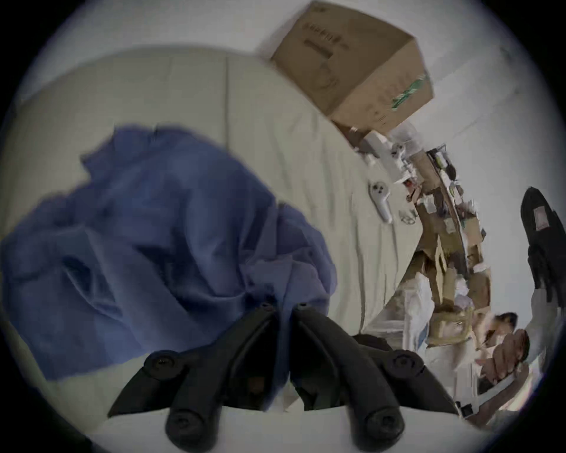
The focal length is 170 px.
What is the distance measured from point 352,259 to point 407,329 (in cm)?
39.8

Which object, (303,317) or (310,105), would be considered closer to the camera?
(303,317)

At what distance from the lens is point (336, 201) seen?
0.327 m

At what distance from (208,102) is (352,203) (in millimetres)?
382

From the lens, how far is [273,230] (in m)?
0.181

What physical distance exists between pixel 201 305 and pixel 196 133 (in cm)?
24.4

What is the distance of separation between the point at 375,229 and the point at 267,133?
0.335m

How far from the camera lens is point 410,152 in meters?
0.875

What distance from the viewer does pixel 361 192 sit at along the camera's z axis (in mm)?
408

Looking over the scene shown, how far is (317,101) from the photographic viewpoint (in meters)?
0.525

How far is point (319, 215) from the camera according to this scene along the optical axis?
284 millimetres

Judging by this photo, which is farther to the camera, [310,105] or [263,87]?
[310,105]

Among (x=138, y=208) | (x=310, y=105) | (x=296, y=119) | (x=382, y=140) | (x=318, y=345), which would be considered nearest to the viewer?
(x=318, y=345)

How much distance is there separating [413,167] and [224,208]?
129.6 cm

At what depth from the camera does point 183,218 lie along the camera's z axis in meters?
0.152

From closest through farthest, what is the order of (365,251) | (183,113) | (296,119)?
1. (183,113)
2. (365,251)
3. (296,119)

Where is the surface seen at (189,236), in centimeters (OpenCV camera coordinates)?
(-9.1, 0.9, 14.6)

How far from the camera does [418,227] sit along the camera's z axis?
64.6cm

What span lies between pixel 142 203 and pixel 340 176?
1.280 ft

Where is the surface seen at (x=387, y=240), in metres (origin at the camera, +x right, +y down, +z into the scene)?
(0.286, 0.036, 0.401)

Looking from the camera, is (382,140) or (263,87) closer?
(263,87)

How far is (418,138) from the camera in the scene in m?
0.782

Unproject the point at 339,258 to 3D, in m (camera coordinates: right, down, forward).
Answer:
(0.096, 0.054, 0.272)
